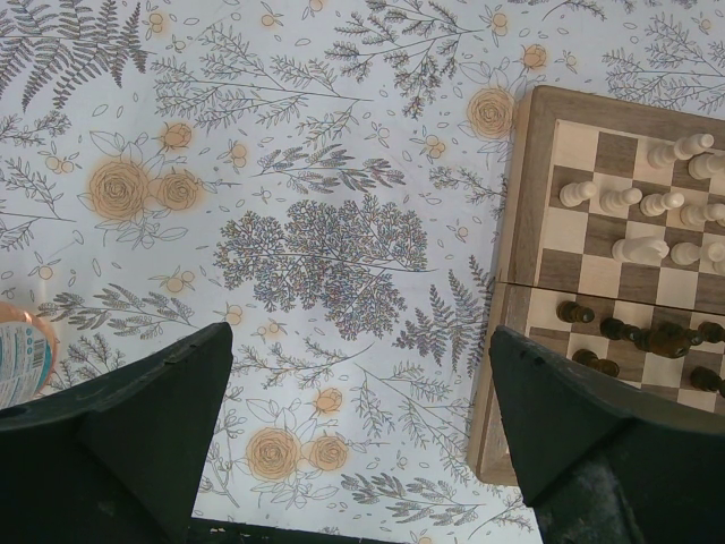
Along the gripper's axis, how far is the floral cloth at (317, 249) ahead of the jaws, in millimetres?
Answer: 143
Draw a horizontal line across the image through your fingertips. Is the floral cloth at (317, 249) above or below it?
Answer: above
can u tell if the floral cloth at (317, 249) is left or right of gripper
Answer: left
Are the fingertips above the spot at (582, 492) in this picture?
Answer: yes
